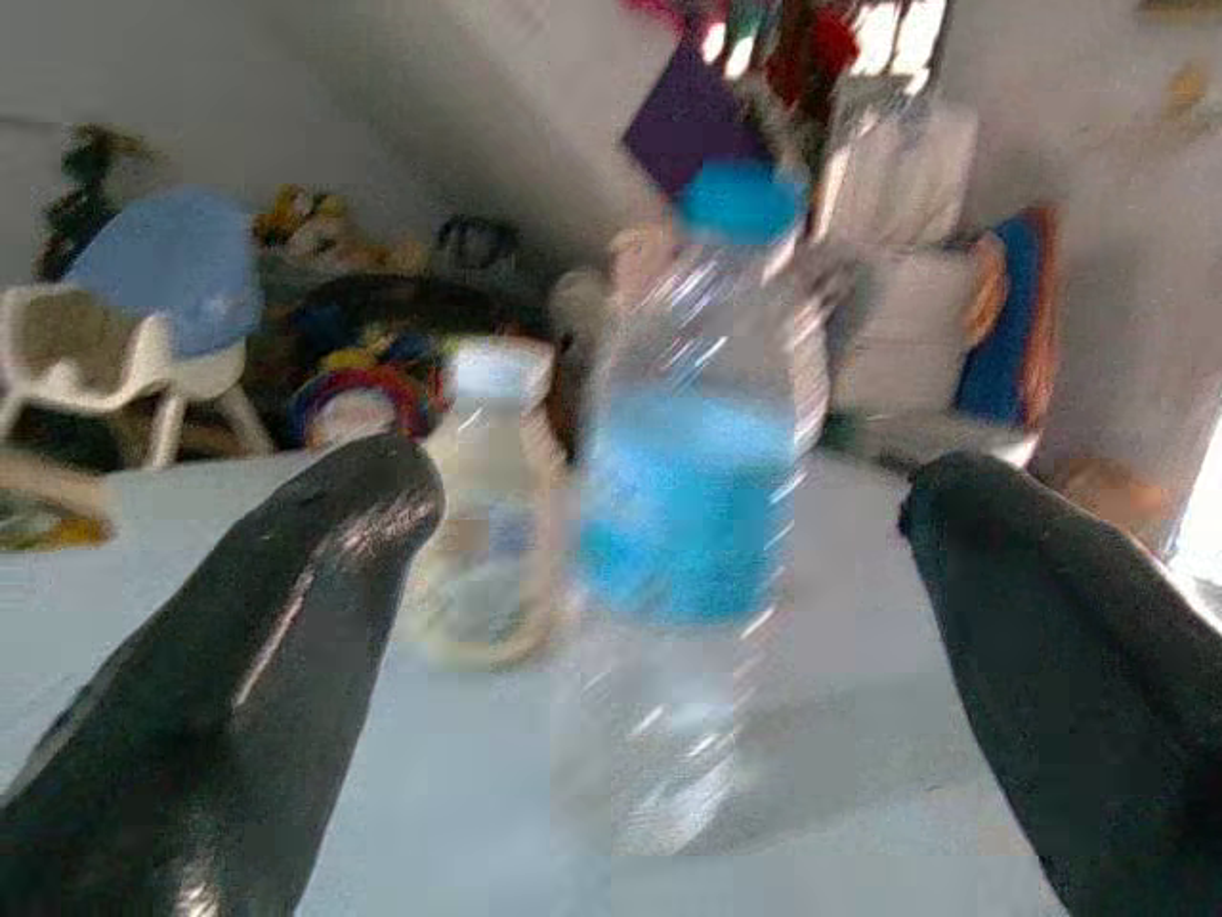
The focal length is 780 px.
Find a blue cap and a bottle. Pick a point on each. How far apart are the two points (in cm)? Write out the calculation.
Blue cap: at (736, 201), depth ≈ 21.3 cm
Bottle: at (690, 467), depth ≈ 20.7 cm
Offset across the image ≈ 7.4 cm
Depth offset = 21.3 − 20.7 = 0.6 cm
Distance = √(offset across the image² + depth offset²) = √(7.4² + 0.6²) = 7.4 cm
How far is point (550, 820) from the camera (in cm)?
25.5
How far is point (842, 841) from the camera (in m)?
0.263
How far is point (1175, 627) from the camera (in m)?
0.063
